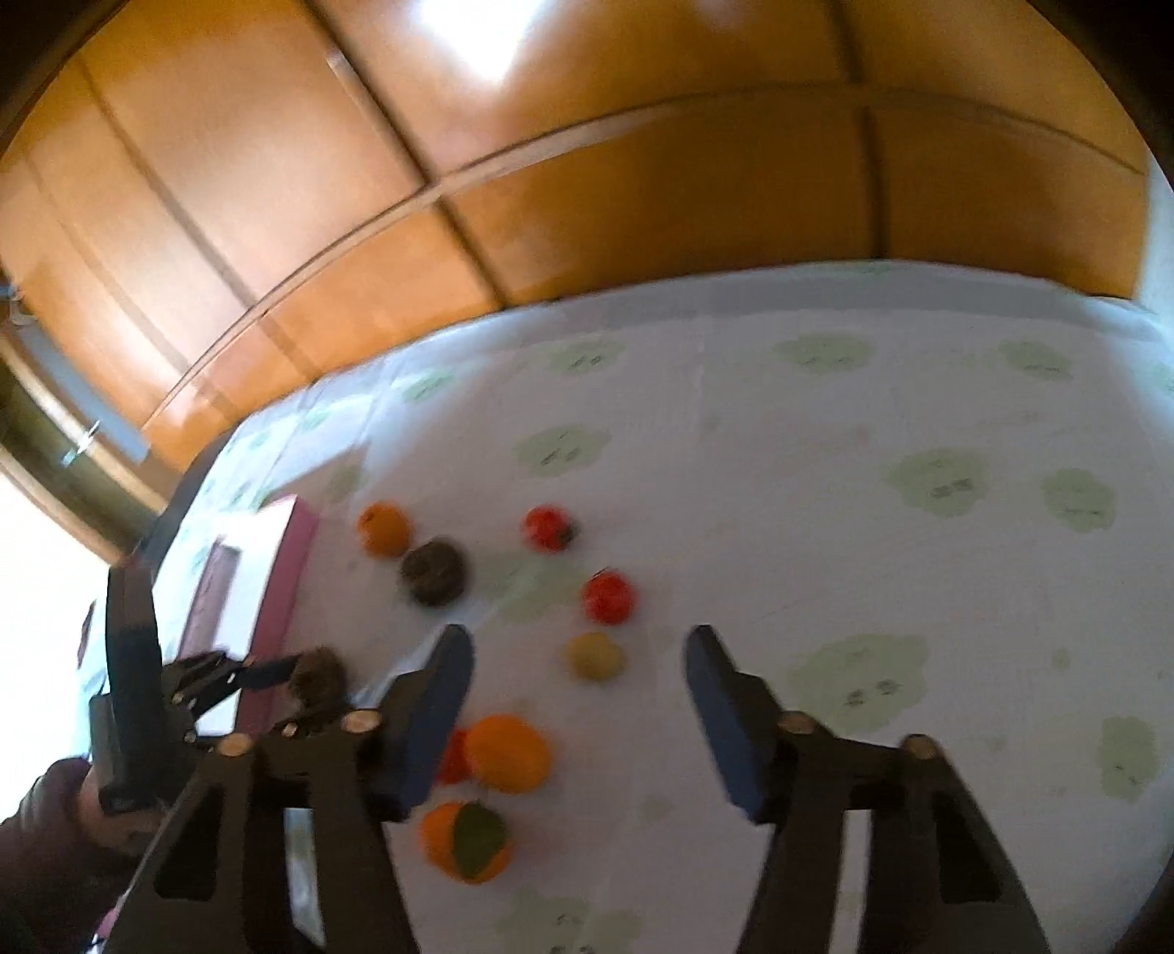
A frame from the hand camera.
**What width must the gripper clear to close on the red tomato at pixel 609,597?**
Maybe 25 mm.

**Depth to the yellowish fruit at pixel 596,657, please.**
Depth: 190 mm.

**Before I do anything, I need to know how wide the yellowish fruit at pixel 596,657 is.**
24 mm, roughly.

